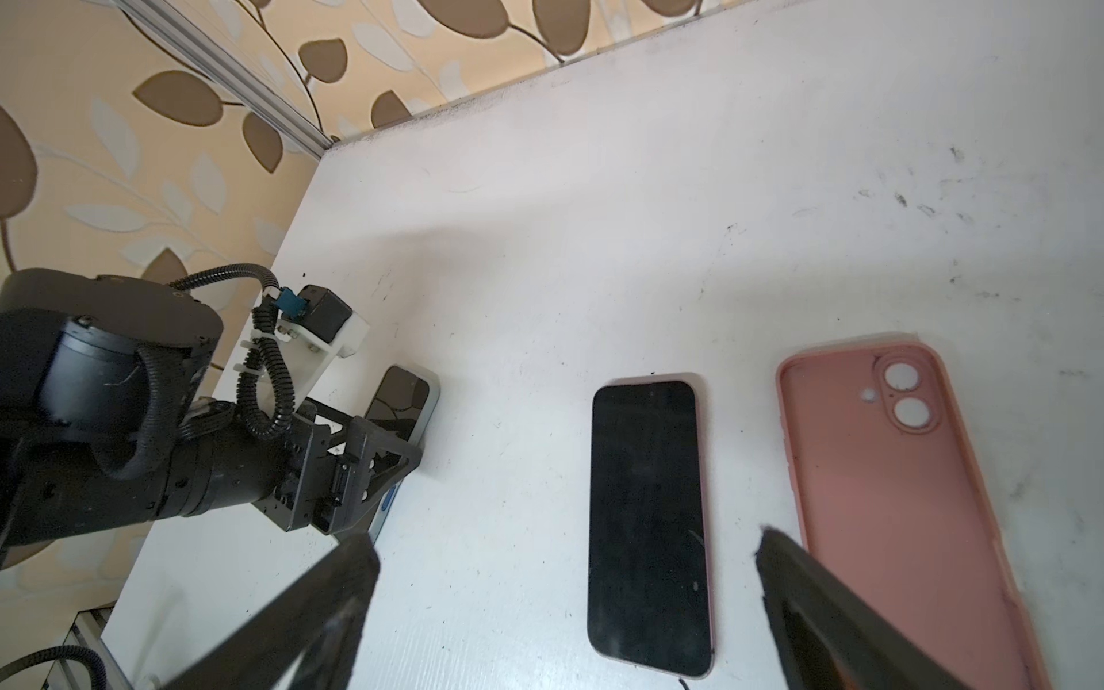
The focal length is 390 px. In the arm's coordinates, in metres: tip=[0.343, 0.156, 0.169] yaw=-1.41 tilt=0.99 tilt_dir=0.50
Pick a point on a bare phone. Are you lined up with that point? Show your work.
Bare phone: at (648, 519)
Going straight down, the gripper lands at: (684, 548)
Offset right in the image ≈ -0.019 m
Offset up in the image ≈ 0.014 m
Image right, in the arm's axes = (cos(yaw), sin(yaw)) = (cos(-1.41), sin(-1.41)) = (0.160, -0.987)
Image up, in the arm's axes = (-sin(yaw), cos(yaw)) = (0.987, 0.160)
Move = offset right * image right + offset up * image up = -0.019 * (0.160, -0.987) + 0.014 * (0.987, 0.160) = (0.011, 0.021) m
New position = tip + move = (0.343, 0.156) + (0.011, 0.021) = (0.354, 0.177) m
Length of the move = sqrt(0.011^2 + 0.021^2) = 0.024 m
Lined up (within 0.02 m)? 0.024 >= 0.02, so no
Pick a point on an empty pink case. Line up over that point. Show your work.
Empty pink case: at (884, 508)
Going straight down, the gripper lands at: (684, 548)
Offset right in the image ≈ 0.097 m
Offset up in the image ≈ 0.019 m
Image right, in the arm's axes = (cos(yaw), sin(yaw)) = (cos(-1.41), sin(-1.41)) = (0.160, -0.987)
Image up, in the arm's axes = (-sin(yaw), cos(yaw)) = (0.987, 0.160)
Move = offset right * image right + offset up * image up = 0.097 * (0.160, -0.987) + 0.019 * (0.987, 0.160) = (0.034, -0.093) m
New position = tip + move = (0.343, 0.156) + (0.034, -0.093) = (0.377, 0.063) m
Length of the move = sqrt(0.034^2 + (-0.093)^2) = 0.099 m
Lined up already (within 0.02 m)? 0.099 >= 0.02, so no
